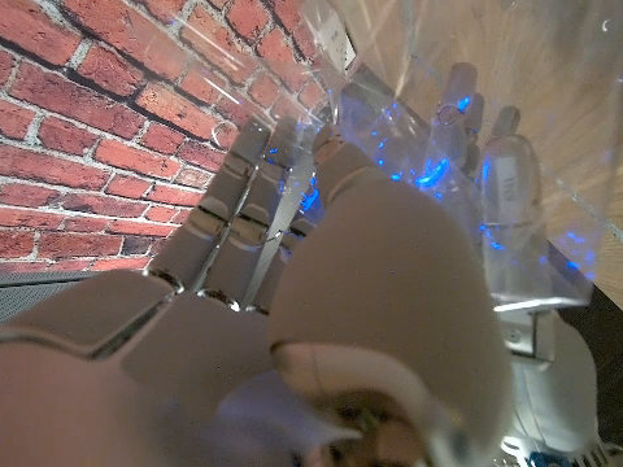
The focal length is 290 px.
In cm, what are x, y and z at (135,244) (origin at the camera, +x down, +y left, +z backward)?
(3.0, 50.7, -78.8)

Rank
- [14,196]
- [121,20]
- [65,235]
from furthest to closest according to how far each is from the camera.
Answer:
[65,235]
[14,196]
[121,20]

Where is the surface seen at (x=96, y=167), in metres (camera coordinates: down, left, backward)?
(-0.118, 0.422, -0.535)

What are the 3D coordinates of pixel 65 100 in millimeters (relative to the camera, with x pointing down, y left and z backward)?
(-190, 381, -422)

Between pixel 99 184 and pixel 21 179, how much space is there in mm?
122

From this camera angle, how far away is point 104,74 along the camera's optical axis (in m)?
0.43

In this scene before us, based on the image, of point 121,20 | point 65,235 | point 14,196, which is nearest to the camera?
point 121,20

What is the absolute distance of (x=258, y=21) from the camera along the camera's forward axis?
534 millimetres

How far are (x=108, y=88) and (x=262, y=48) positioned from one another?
29.4 cm

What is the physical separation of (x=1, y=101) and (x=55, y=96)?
0.06 metres

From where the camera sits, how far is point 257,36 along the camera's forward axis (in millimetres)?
556

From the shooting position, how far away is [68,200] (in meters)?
0.55

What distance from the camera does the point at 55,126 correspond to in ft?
1.43

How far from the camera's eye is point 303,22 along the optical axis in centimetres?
59.9

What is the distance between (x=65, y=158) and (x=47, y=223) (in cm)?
16.7

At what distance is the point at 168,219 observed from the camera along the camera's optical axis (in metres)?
0.79

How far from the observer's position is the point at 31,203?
0.50 metres

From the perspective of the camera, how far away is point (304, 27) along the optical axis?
613 millimetres

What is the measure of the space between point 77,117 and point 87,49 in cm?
10.7

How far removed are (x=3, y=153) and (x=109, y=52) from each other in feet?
0.74

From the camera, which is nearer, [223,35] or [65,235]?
[223,35]

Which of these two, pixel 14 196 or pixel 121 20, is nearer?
pixel 121 20
